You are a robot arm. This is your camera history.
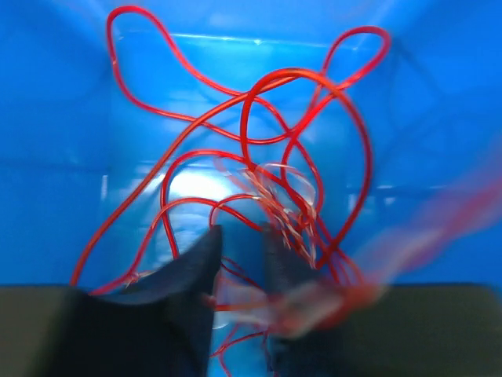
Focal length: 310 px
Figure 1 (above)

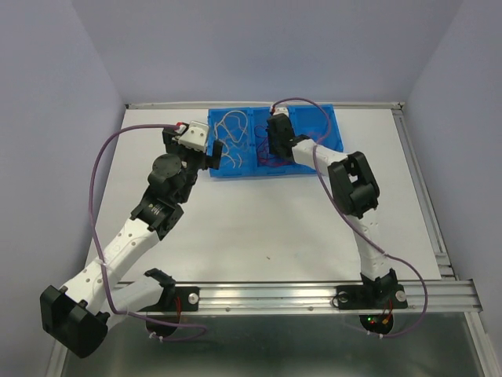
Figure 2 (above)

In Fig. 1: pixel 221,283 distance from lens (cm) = 16.0
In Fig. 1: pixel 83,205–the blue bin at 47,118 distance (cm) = 4.4
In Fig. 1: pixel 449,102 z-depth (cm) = 8.3
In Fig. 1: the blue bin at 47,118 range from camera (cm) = 11.4
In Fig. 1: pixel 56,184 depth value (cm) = 12.2
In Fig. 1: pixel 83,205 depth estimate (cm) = 14.1
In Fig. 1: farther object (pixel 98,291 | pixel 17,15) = pixel 98,291
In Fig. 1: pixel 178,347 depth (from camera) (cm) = 6.7
